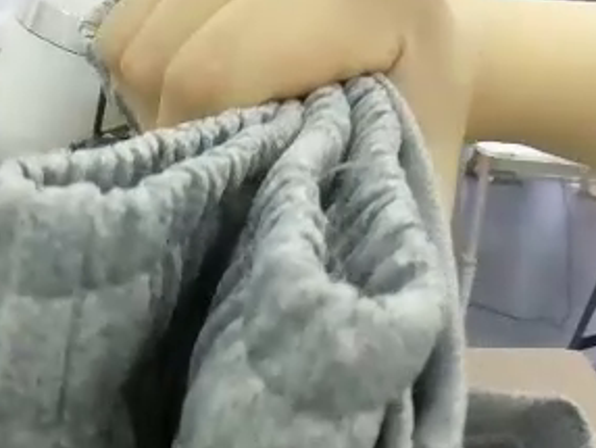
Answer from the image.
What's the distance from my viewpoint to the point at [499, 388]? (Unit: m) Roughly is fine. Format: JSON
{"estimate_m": 0.87}
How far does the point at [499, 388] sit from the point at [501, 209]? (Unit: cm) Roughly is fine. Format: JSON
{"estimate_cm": 312}
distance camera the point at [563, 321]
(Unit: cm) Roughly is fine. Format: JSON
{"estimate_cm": 280}
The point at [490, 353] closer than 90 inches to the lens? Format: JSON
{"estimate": true}
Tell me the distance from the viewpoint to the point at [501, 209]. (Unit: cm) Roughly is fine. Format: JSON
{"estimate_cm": 387}
